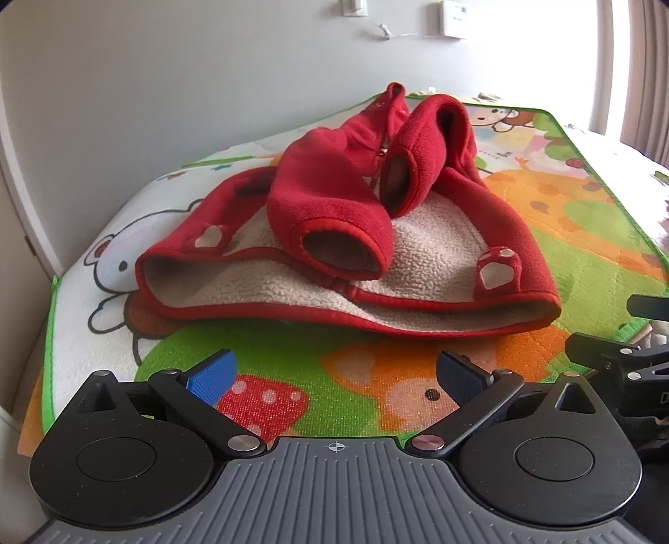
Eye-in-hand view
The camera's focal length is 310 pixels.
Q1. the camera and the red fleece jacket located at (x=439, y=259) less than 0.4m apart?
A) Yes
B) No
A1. A) Yes

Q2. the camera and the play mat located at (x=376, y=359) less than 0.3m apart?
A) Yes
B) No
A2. A) Yes

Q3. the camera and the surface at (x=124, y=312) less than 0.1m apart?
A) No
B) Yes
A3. A) No

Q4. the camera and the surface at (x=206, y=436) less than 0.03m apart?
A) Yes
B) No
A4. B) No

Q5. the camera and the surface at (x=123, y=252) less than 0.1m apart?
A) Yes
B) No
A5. B) No

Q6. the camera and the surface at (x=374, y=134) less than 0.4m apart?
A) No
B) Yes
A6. A) No

